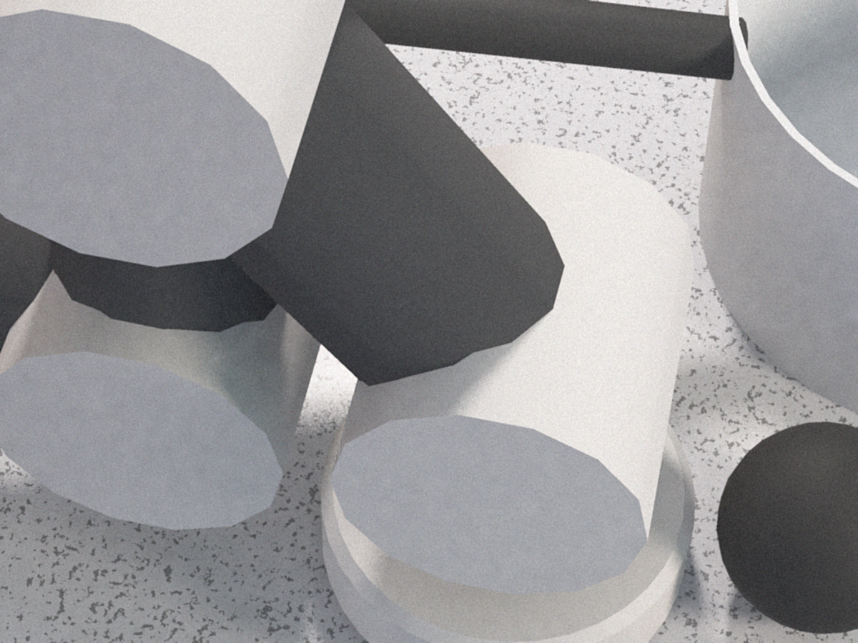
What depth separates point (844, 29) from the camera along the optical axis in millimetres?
902

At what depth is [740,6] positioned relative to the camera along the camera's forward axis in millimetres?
818

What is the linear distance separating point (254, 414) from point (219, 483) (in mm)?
40

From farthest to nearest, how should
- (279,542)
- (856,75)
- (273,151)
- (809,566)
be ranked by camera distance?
(856,75) > (279,542) > (809,566) > (273,151)

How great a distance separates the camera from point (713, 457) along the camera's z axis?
80.0 centimetres

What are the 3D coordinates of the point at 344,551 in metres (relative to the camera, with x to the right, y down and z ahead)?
(-0.027, 0.074, 0.736)

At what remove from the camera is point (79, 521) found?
78.0 cm

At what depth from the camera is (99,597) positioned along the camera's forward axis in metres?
0.763

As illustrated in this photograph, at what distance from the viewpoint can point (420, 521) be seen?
2.233 feet

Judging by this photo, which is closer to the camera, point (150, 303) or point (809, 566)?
point (150, 303)

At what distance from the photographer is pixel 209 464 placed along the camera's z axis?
2.285ft

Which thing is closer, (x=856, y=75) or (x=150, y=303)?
(x=150, y=303)

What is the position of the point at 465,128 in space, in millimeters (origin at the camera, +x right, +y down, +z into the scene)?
(14, -75, 889)

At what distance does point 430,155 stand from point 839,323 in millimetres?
218

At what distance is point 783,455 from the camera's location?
0.725m

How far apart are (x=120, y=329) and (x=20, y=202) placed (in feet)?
0.264

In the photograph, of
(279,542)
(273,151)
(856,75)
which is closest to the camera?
(273,151)

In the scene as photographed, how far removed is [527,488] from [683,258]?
0.096 meters

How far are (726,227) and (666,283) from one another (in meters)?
0.135

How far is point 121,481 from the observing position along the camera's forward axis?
0.715m

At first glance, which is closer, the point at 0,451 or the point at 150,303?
the point at 150,303

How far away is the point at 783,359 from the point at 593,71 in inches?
6.20

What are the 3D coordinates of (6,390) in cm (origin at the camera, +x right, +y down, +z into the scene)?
(-12.8, 2.1, 68.6)
